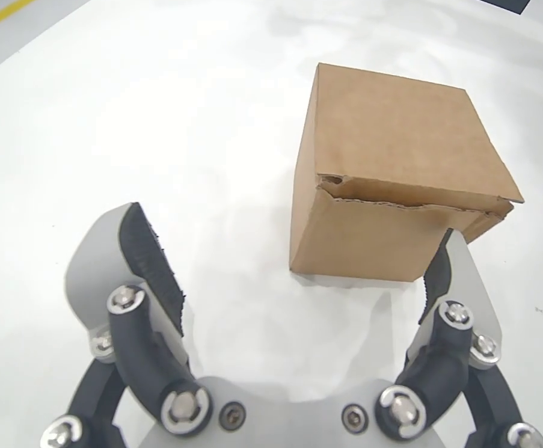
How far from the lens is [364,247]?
0.466 feet

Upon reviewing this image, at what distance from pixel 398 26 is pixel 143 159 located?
339mm

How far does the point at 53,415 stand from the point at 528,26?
2.194 feet

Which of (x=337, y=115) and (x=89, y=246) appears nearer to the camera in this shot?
(x=89, y=246)

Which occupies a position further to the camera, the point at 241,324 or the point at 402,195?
the point at 241,324

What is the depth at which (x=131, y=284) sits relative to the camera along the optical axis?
0.271 feet

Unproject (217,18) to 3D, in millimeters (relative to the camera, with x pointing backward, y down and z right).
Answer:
(-306, -224, -60)

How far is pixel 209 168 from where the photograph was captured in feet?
0.691

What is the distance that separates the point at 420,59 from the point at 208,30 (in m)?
0.233

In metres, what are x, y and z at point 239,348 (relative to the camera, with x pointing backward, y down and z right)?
(-0.154, 0.066, -0.017)

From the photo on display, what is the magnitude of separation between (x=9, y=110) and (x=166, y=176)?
146mm

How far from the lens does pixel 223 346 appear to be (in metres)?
0.154

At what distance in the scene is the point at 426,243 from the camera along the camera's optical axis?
0.134 m

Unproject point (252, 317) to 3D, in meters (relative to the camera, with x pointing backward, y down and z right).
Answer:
(-0.162, 0.052, -0.011)

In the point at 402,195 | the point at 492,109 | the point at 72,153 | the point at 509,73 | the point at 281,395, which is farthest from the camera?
the point at 509,73

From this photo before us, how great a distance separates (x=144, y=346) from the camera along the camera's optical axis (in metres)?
0.072

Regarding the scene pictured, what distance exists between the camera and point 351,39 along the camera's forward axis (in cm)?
30.5

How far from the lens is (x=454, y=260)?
0.091 m

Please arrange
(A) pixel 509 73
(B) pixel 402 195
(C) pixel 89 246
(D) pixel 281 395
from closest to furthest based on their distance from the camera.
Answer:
1. (C) pixel 89 246
2. (B) pixel 402 195
3. (D) pixel 281 395
4. (A) pixel 509 73

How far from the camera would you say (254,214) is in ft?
0.637

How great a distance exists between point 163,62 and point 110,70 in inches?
1.81

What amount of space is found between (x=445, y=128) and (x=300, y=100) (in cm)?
15.5

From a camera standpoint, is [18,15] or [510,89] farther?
[18,15]
